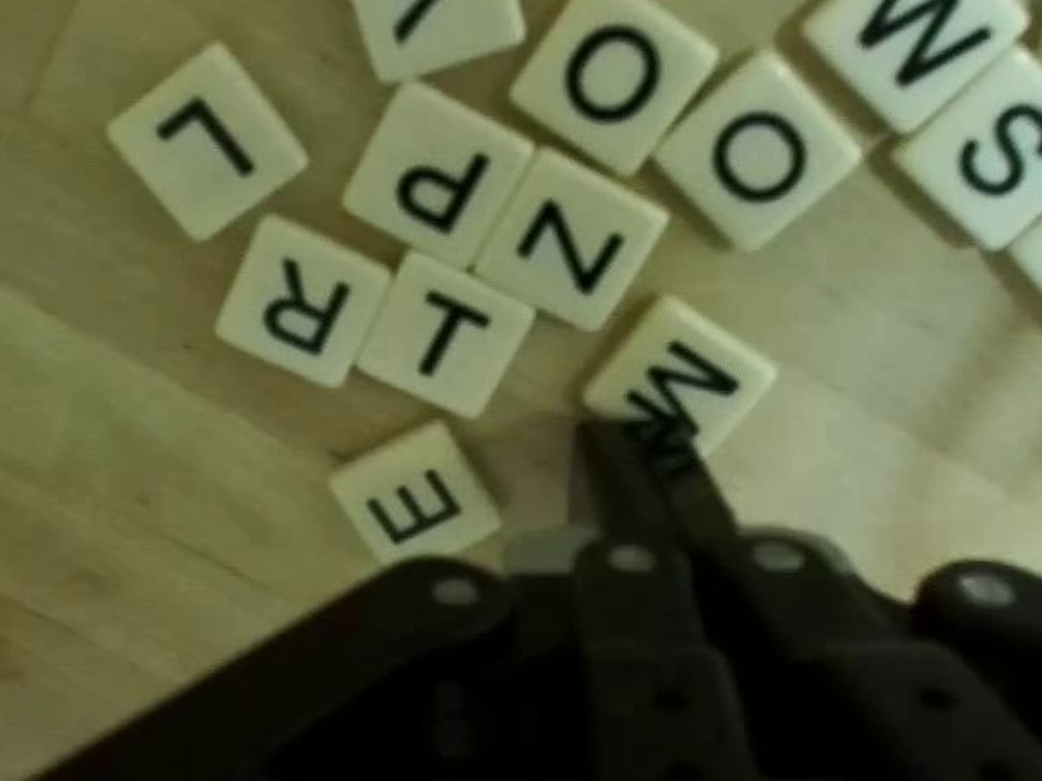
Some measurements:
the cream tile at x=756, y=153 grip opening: 0.7 in
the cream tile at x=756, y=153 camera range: 6.0 in
